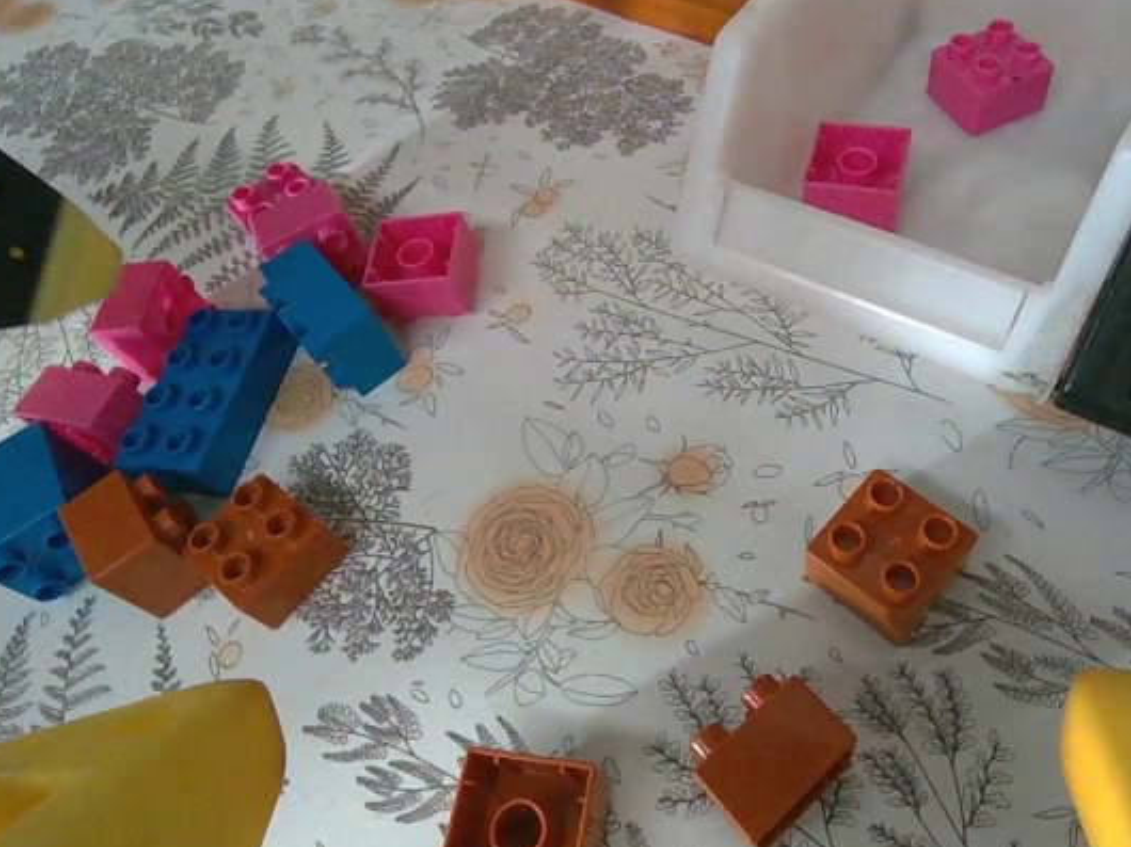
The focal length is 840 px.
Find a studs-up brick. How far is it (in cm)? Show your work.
Location: (890, 551)
Edge pixels: (848, 606), (927, 500)
Size in the image = √((927 − 848)² + (606 − 500)²) = 132 px
Physical size ≈ 3.4 cm
Depth = focal length × physical size / size in the image = 840 × 3.4 / 132 = 21.6 cm
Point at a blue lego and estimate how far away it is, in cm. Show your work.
Location: (325, 314)
Edge pixels: (277, 256), (381, 380)
Size in the image = √((381 − 277)² + (380 − 256)²) = 162 px
Physical size ≈ 5.5 cm
Depth = focal length × physical size / size in the image = 840 × 5.5 / 162 = 28.5 cm
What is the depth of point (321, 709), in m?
0.229
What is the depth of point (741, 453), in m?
0.254
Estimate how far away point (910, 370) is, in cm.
26.2
